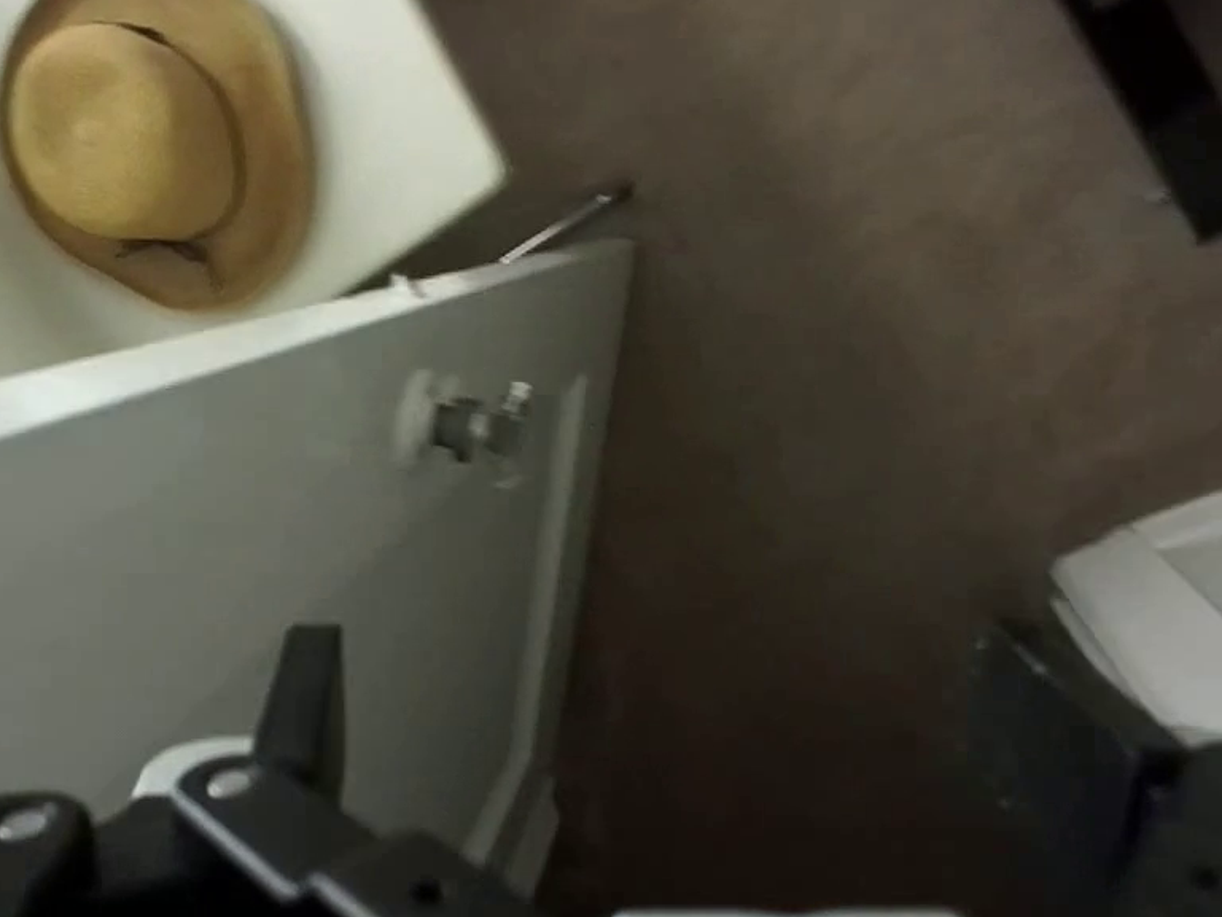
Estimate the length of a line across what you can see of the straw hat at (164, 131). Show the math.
True size ≈ 26.0 cm
Opposite edges: (8, 161), (298, 106)
Size in the image = sqrt((298 - 8)^2 + (161 - 106)^2) = 295 px
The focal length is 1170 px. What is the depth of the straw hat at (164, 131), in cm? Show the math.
Depth = focal length * true size / size in the image = 1170 * 26.0 / 295 = 103.1 cm
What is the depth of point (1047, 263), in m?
1.391
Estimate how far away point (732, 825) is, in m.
1.691
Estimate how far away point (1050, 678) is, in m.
0.138
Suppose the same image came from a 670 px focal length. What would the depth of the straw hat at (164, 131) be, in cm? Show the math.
Depth = focal length * true size / size in the image = 670 * 26.0 / 295 = 59.1 cm
